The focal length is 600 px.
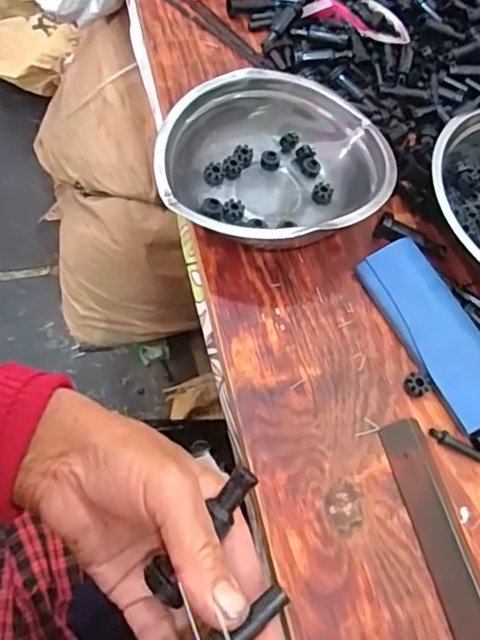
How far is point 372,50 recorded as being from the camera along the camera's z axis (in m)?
0.661

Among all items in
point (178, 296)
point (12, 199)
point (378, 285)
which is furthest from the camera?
point (12, 199)

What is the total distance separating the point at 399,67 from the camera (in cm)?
65.5

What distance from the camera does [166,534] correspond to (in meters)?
0.286

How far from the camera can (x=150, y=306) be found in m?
1.145

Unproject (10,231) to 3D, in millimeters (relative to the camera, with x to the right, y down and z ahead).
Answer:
(-519, -206, 1368)

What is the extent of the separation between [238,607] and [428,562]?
21.0cm

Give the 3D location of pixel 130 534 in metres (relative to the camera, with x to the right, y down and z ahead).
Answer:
(-0.054, 0.104, 0.326)

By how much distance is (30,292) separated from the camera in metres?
1.309

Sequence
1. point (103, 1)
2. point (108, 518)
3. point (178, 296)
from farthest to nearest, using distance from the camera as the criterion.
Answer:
point (178, 296) → point (103, 1) → point (108, 518)

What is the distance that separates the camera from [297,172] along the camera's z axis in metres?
0.584

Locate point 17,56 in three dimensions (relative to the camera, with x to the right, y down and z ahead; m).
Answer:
(-0.548, -0.647, 1.410)

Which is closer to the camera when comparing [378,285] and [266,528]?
[266,528]

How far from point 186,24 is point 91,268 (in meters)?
0.571

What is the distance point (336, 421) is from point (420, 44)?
18.50 inches

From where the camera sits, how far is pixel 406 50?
2.167ft

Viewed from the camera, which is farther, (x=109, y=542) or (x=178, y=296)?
(x=178, y=296)

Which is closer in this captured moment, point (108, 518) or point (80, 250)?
point (108, 518)

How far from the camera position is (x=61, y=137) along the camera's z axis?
1.038 m

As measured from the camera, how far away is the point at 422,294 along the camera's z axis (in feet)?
1.635

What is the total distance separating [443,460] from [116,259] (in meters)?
0.718

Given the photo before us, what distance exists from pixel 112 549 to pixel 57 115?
0.912 metres
